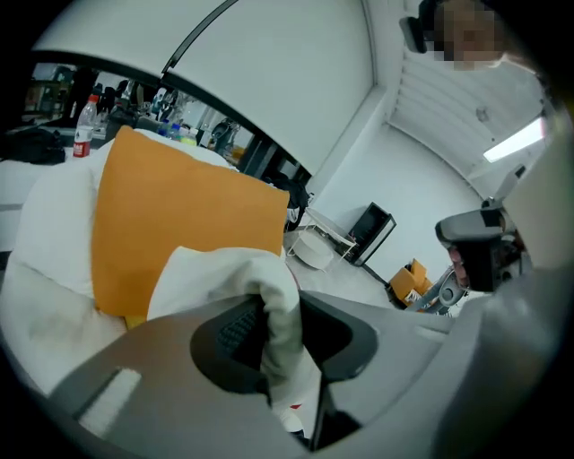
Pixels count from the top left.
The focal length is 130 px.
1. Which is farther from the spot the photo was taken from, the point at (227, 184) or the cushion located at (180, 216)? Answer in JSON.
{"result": "point at (227, 184)"}
